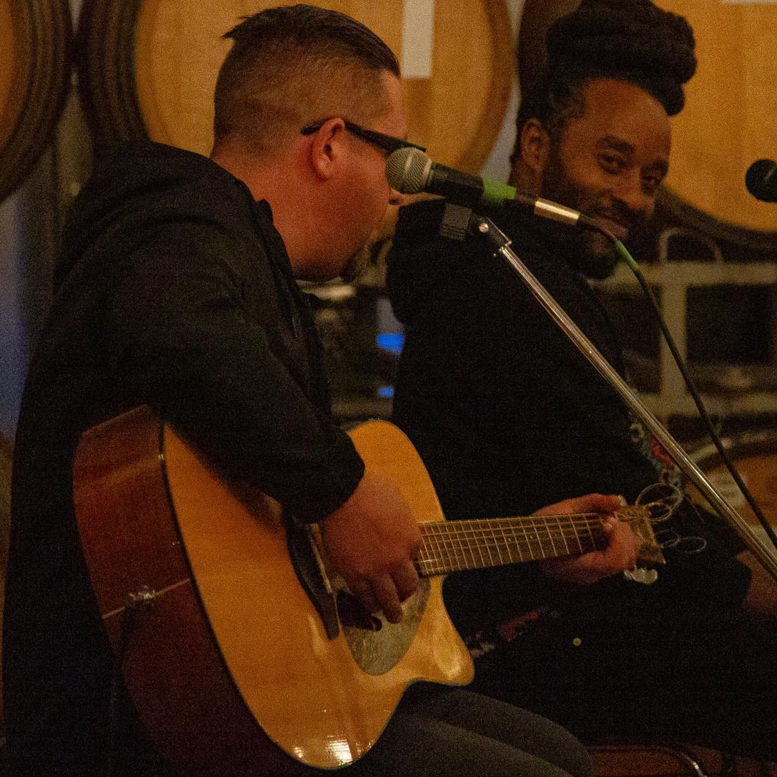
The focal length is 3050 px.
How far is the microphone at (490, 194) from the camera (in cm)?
371.1
